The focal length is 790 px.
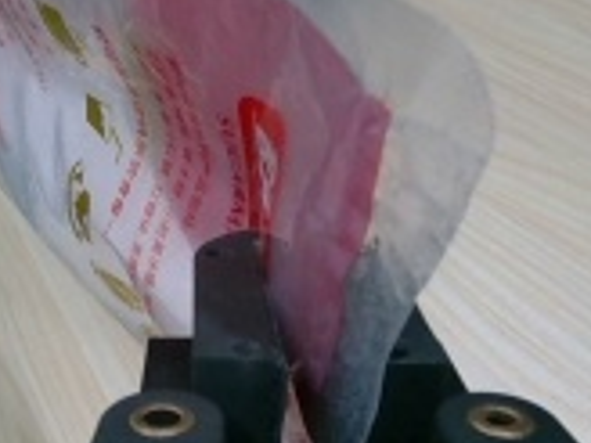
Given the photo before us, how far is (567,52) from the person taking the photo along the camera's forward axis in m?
0.509

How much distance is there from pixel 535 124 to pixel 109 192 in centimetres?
34.0

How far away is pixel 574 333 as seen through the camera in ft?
1.114

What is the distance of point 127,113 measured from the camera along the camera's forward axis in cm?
15.1

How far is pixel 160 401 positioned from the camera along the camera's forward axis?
2.88 inches

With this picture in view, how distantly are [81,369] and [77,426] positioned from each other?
32 millimetres

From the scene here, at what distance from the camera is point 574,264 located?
1.212ft

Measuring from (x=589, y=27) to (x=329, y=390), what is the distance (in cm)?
50.2

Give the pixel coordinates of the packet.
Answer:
(174, 124)

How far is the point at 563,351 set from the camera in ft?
1.094

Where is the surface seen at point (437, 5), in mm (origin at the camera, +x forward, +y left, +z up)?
(576, -99, 154)

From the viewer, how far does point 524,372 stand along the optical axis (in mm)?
327

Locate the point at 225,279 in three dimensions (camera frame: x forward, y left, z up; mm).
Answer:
(95, 9, -7)

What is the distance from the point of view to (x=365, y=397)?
8.0cm

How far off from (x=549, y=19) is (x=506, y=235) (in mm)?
219
